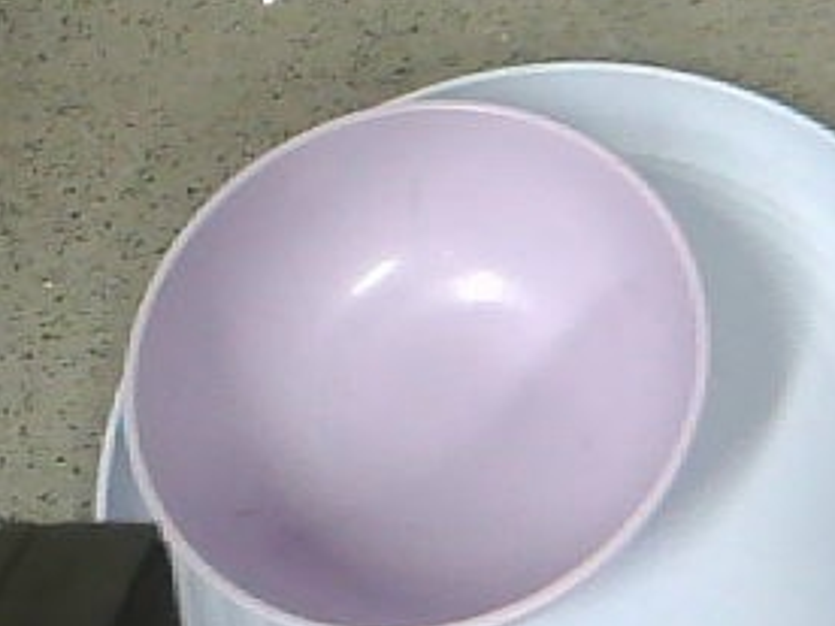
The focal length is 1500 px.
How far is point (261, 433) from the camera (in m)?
0.366
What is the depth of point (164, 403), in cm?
34.6
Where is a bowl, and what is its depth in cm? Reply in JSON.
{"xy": [415, 367], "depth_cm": 38.7}
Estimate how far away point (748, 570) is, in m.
0.365
